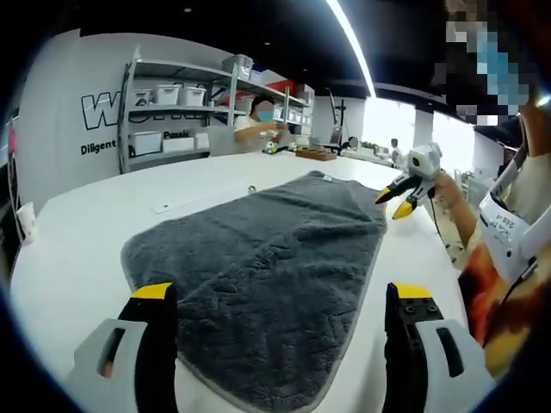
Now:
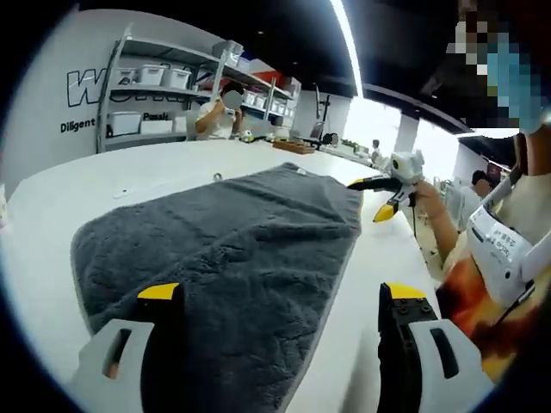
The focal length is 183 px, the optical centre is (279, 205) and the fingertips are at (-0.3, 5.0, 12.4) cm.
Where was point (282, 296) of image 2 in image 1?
[325, 283]
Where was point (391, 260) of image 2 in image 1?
[416, 254]
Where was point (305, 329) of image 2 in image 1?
[347, 307]
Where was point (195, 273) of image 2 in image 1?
[252, 269]
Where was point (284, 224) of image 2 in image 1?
[321, 225]
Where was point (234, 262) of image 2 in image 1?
[283, 260]
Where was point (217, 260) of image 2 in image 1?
[269, 258]
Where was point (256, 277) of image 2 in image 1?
[303, 270]
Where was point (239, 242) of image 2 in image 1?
[285, 242]
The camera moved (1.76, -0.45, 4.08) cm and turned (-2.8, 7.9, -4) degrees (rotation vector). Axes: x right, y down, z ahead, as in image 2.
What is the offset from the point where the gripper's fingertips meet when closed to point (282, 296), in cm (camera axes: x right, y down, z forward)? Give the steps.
In image 1: (325, 283)
Lens distortion: small
With the camera's turn undone = (325, 283) rotated by (2.8, -7.9, 4) degrees = (293, 273)
Disparity in y = 273 - 296 = -23 px
Pixels from centre = 273 - 205 = 68 px
Depth = (focal length * move down - pixels from centre * move ahead) / disparity = (183 * (-0.45) - 68 * 4.08) / (-23) = (-82.35 - 277.44) / (-23) = -359.79 / (-23) = 15.6 cm
Right of the camera ~ 0.3 cm
Down from the camera ~ 8.5 cm
Offset = (right, down, depth) - fingertips = (0.3, 8.5, 15.6) - (-0.3, 5.0, 12.4) = (0.6, 3.5, 3.2) cm
Between the fingers? no
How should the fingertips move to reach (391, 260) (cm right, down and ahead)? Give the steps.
In image 1: (416, 254)
Lens distortion: too large to triangulate
Estimated depth ~ 25.9 cm
Right of the camera ~ 19.2 cm
Down from the camera ~ 9.3 cm
Offset = (right, down, depth) - fingertips = (19.2, 9.3, 25.9) - (-0.3, 5.0, 12.4) = (19.5, 4.3, 13.5) cm
Between the fingers? no
